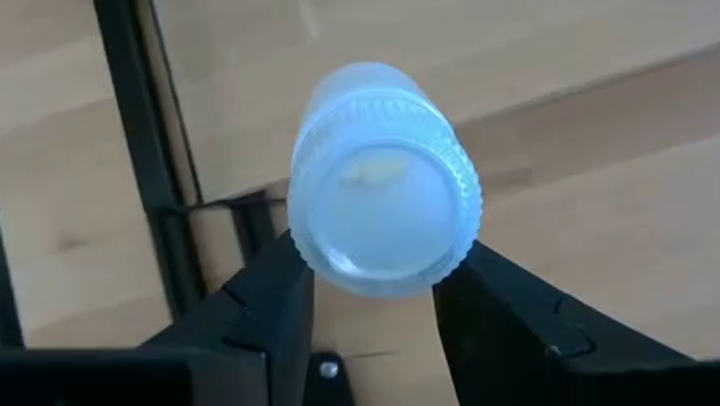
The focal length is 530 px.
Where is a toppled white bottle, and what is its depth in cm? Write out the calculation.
Position in the image: (383, 187)
Endpoints: (291, 179), (477, 179)
Span in pixels = 477 − 291 = 186 px
Real span ≈ 2.8 cm
Depth = focal length × real span / span in pixels = 530 × 2.8 / 186 = 8.0 cm
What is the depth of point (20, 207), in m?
0.373
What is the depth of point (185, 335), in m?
0.064
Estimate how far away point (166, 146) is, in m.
0.168
